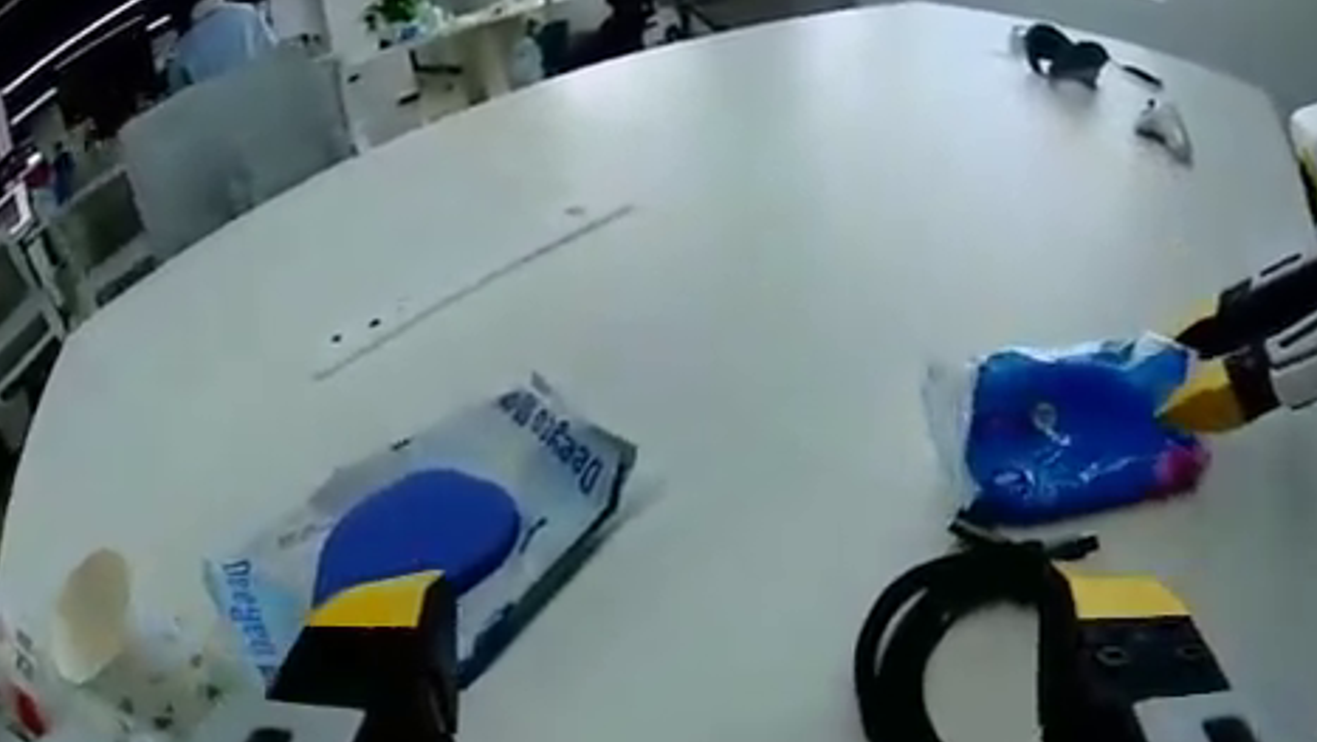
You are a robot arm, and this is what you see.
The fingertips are 10.0 centimeters off the work surface.
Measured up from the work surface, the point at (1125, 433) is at 2.4 centimeters.
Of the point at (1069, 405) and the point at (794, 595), the point at (794, 595) is lower.
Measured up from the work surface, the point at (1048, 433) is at 2.3 centimeters.
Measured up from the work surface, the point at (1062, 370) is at 4.2 centimeters.
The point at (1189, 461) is 1.5 centimeters above the work surface.
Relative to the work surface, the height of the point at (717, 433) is 0.0 centimeters.
